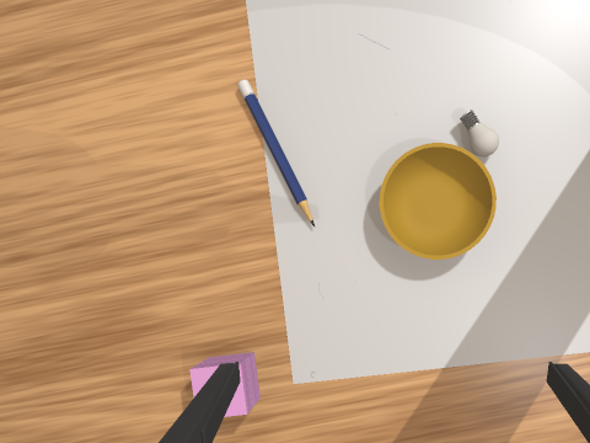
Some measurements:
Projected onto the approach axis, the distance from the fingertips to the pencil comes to 24 cm.
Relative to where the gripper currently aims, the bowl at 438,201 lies 5 cm to the right and 2 cm up.
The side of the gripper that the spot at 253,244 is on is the left.
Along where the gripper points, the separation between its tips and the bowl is 23 cm.
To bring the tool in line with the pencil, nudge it left.
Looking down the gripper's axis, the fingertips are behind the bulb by 22 cm.
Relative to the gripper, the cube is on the left.
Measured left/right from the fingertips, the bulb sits 8 cm to the right.
